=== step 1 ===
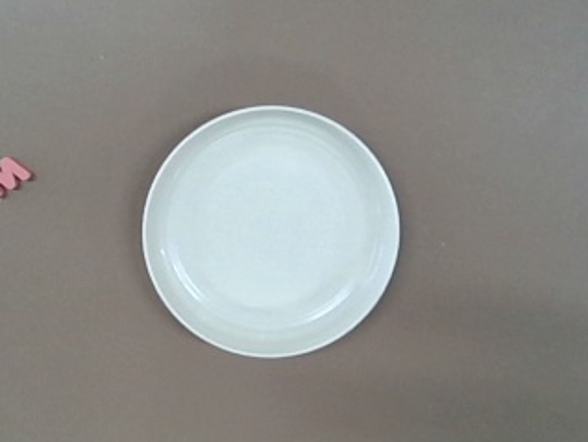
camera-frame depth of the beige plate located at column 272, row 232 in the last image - 57.3 centimetres
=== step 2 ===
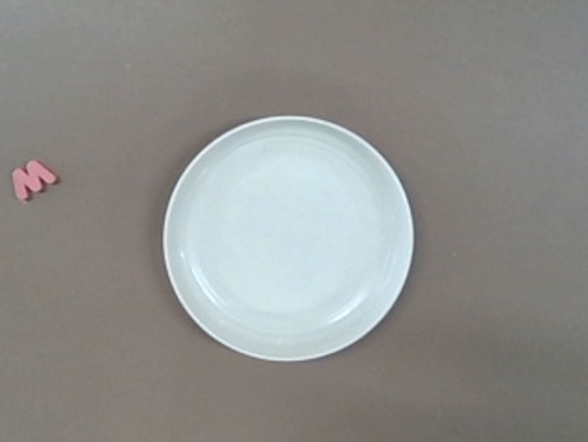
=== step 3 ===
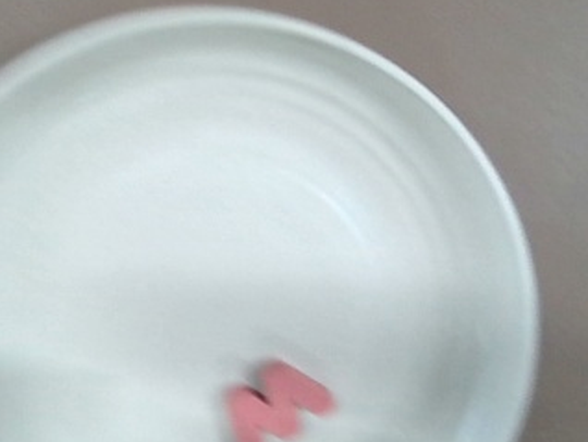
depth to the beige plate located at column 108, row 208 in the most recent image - 21.7 centimetres
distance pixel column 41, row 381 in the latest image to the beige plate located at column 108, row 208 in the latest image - 6.0 centimetres
